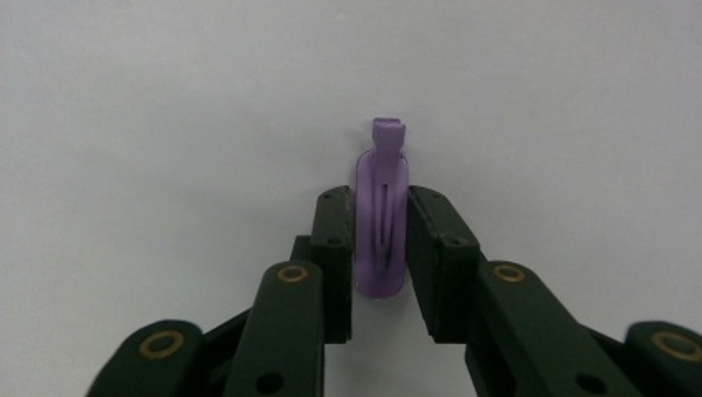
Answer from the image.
- Distance, the small purple plastic clip at <381, 224> to point <254, 30>? Answer in cm. Number only.
= 6.6
- Give me the depth of the small purple plastic clip at <381, 224>. Answer in cm. Number only.
= 9.1
- Tell me how far into the scene point <424, 207> sits, measured from the camera. Answer in cm. Number only.
= 8.3
- Under 20 centimetres from the camera, point <201, 75>? (Y/N)
= Y
- Please determine how far apart point <424, 207> and point <68, 368> are. Answer in cm. Number only.
= 12.6
- Based on this photo, what's the distance between point <75, 376> and point <201, 75>? Answer in cm. Number only.
= 10.6
- Range to point <75, 376>? Answer in cm. Number only.
= 11.7
